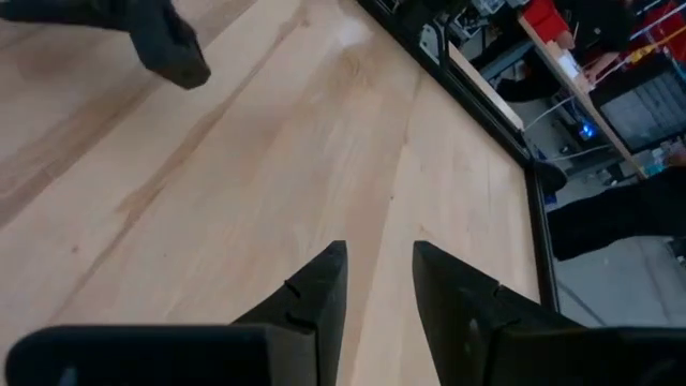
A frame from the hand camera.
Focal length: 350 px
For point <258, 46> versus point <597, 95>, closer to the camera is point <258, 46>.
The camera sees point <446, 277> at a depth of 79 mm.
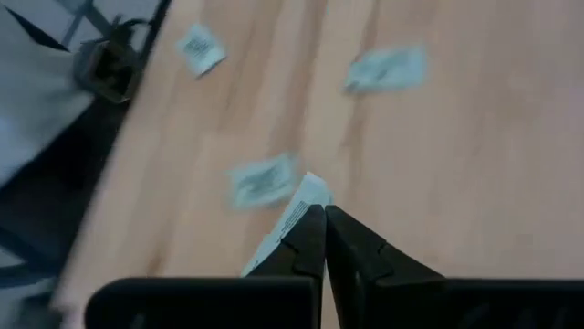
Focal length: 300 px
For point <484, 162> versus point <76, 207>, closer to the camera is point <484, 162>.
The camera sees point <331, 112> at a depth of 238 mm.
